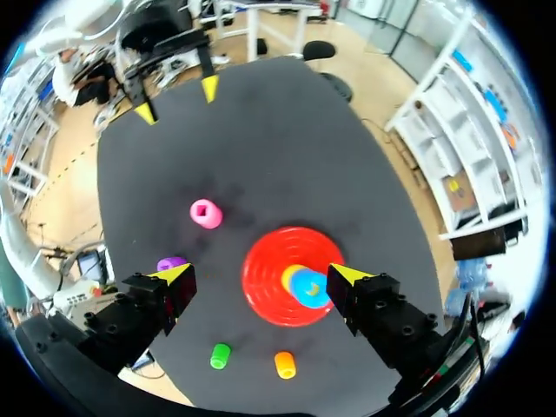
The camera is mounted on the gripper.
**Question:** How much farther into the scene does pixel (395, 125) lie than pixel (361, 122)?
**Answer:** 31.0 inches

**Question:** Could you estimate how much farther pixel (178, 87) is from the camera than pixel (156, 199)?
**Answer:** 3.3 inches

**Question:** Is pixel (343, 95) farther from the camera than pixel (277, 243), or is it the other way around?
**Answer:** pixel (343, 95)

